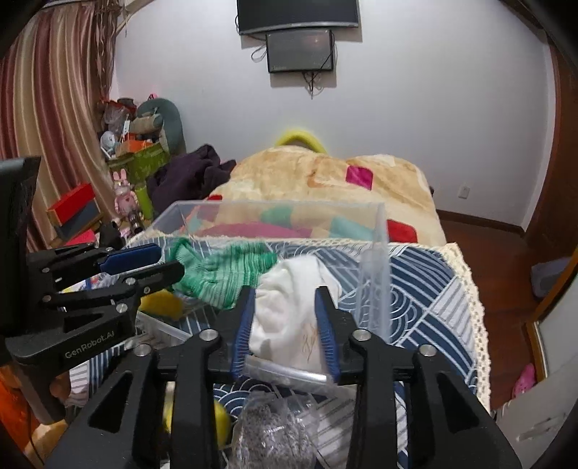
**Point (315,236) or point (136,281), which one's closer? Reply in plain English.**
It's point (136,281).

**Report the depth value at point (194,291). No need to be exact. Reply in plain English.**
Estimated at 17 cm.

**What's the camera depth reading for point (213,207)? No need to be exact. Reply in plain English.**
Estimated at 26 cm.

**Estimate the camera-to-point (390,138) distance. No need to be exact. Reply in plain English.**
Around 122 cm.

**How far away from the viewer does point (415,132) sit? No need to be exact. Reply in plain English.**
Around 113 cm.

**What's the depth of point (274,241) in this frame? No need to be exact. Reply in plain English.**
Its depth is about 28 cm.

